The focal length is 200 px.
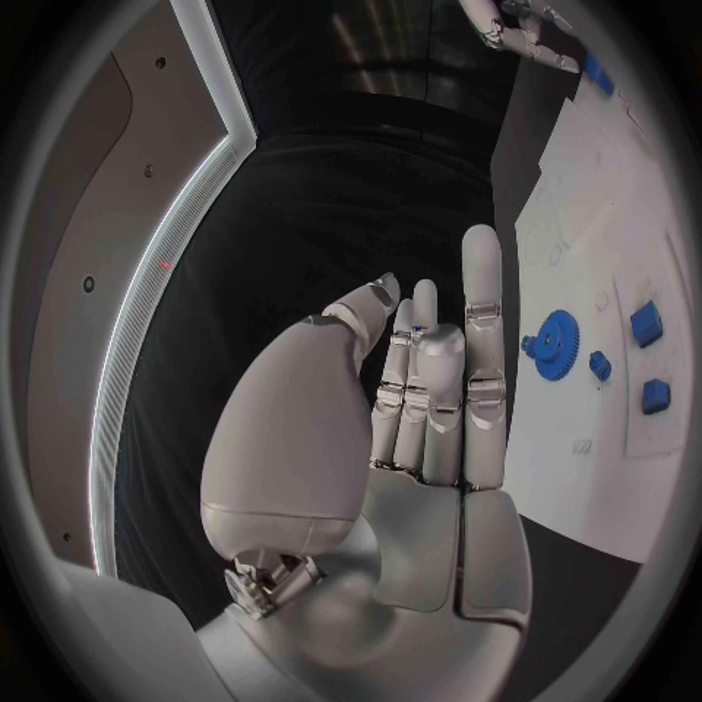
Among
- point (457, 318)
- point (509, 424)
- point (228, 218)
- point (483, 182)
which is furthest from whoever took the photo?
point (228, 218)

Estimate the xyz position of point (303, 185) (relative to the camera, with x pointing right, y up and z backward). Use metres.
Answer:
(-0.254, 0.678, -0.849)

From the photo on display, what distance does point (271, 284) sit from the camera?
2.379 ft

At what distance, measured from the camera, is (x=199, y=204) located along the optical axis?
965 mm

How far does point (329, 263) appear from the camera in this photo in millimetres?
698

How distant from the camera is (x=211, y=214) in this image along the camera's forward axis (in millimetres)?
987

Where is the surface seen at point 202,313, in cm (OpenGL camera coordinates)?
(-71.7, 15.0, -77.6)

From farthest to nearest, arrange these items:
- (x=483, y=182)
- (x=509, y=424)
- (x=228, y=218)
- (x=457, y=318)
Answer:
(x=228, y=218), (x=483, y=182), (x=457, y=318), (x=509, y=424)

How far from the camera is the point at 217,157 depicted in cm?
93.5

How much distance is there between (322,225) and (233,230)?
0.54 meters

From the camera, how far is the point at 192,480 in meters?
0.59

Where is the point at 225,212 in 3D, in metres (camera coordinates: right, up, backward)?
(-0.772, 0.678, -0.941)

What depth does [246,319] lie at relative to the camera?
71.0 cm

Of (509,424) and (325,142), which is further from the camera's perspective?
(325,142)

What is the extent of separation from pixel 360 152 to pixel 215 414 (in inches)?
47.21

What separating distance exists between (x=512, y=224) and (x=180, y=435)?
126.6 cm

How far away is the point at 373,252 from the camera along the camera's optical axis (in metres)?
0.68

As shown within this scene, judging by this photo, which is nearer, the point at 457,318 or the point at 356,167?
the point at 457,318

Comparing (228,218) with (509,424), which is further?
(228,218)

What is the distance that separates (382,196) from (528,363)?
0.77 meters

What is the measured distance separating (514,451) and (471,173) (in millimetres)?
1041

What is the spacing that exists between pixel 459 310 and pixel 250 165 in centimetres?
148.1

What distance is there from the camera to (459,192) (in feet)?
2.30
